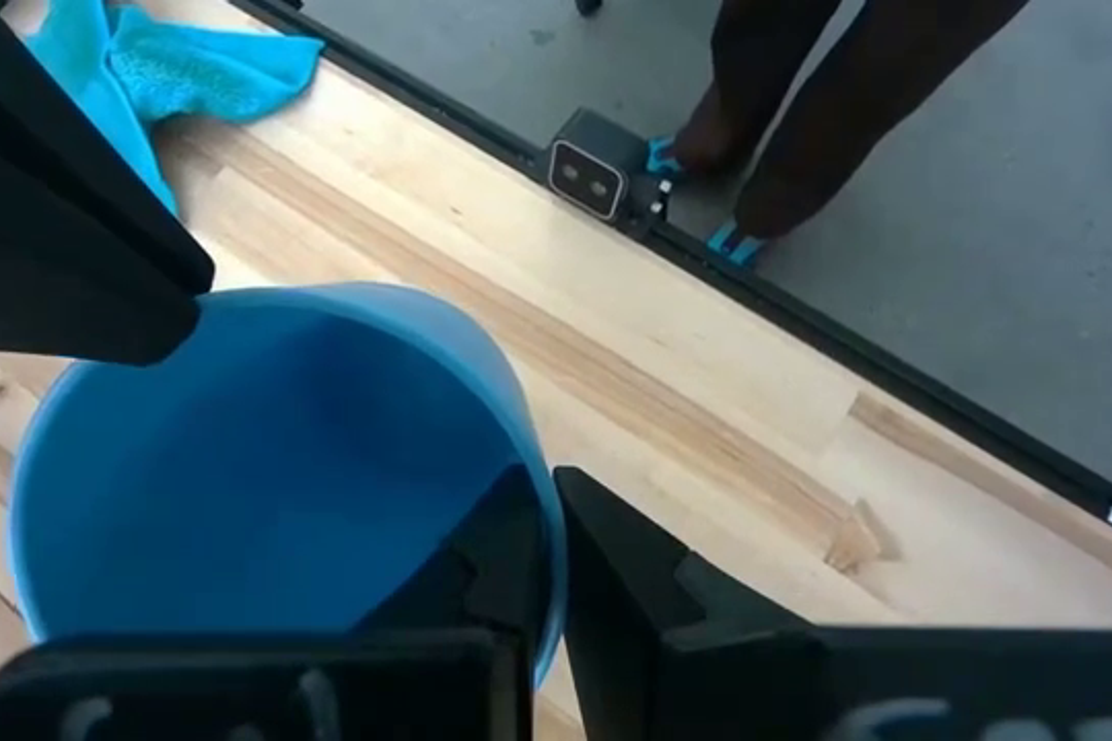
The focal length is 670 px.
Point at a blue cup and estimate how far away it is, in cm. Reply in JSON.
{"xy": [250, 476], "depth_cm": 14.2}
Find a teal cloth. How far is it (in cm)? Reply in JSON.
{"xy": [139, 68], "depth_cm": 40.7}
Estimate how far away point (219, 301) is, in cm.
8.4
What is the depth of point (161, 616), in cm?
11.3
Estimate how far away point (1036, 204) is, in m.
1.23
